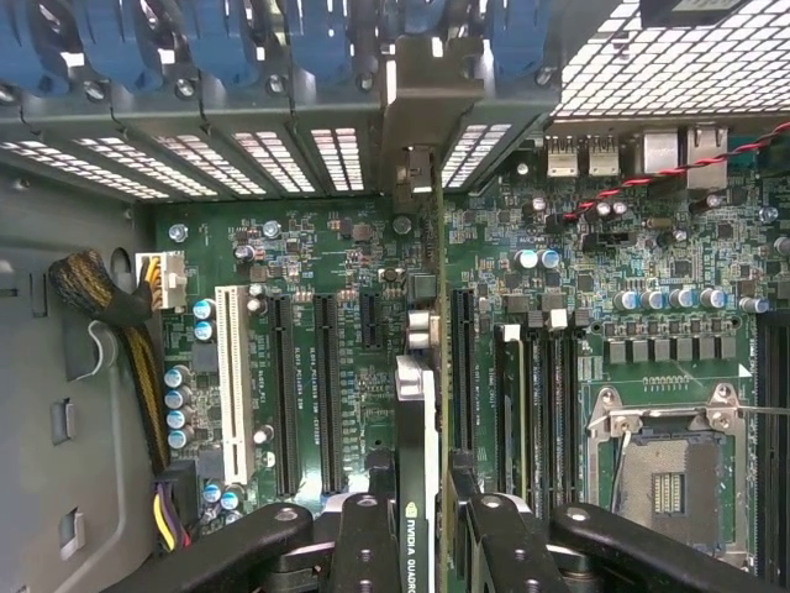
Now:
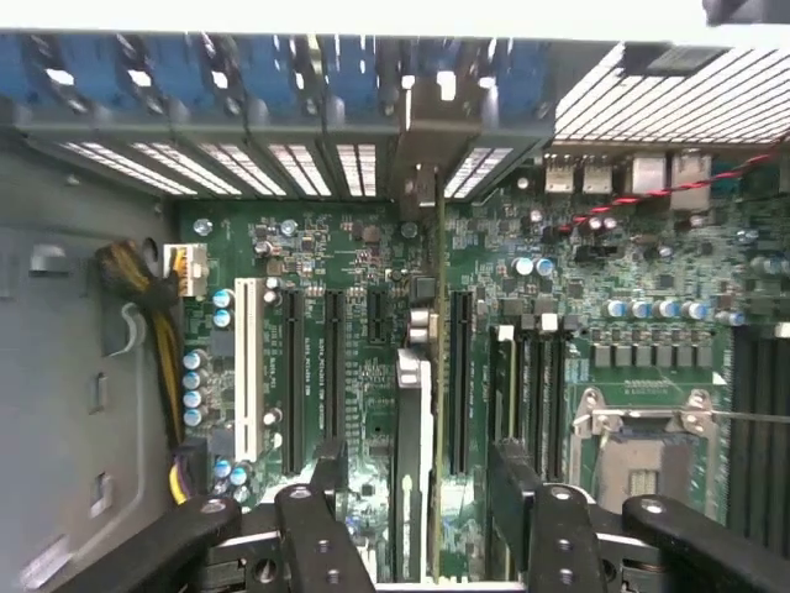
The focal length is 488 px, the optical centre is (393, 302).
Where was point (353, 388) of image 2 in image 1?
[349, 399]
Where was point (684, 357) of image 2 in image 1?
[705, 349]
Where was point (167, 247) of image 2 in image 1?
[138, 256]
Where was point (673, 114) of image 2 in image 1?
[690, 79]
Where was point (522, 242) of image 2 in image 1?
[525, 233]
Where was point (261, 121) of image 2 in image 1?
[218, 104]
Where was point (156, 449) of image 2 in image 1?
[138, 476]
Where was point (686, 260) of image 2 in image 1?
[703, 244]
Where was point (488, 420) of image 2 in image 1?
[496, 427]
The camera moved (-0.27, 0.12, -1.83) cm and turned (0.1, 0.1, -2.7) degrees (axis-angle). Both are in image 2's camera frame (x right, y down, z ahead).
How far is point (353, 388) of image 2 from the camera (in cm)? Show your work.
Same point in image 1: (349, 399)
Lens distortion: small
With the camera's turn undone = (349, 399) rotated by (-0.1, -0.1, 2.7) degrees = (344, 398)
Disparity in y = 398 − 388 = 10 px
Pixels from centre = 398 − 302 = 96 px
Depth = (focal length × move down − pixels from centre × move ahead) ÷ disparity = (488 × 0.12 − 96 × (-1.83)) ÷ 10 = (58.56 − (-175.68)) ÷ 10 = 234.24 ÷ 10 = 23.4 cm
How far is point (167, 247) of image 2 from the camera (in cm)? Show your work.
Same point in image 1: (138, 256)
Lens distortion: small
With the camera's turn undone = (138, 256) rotated by (-0.1, -0.1, 2.7) degrees = (139, 245)
Disparity in x = 139 − 167 = -28 px
Pixels from centre = 139 − 393 = -254 px
Depth = (focal length × move right − pixels from centre × move ahead) ÷ disparity = (488 × (-0.27) − (-254) × (-1.83)) ÷ (-28) = (-131.76 − 464.82) ÷ (-28) = -596.58 ÷ (-28) = 21.3 cm
